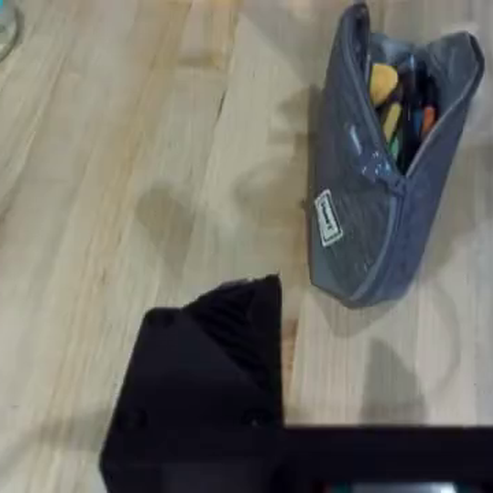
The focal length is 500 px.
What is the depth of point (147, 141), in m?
0.406
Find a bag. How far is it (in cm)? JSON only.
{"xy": [371, 212], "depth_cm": 32.4}
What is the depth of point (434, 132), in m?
0.336
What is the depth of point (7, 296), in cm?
35.0
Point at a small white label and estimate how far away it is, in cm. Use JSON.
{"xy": [329, 223], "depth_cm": 35.6}
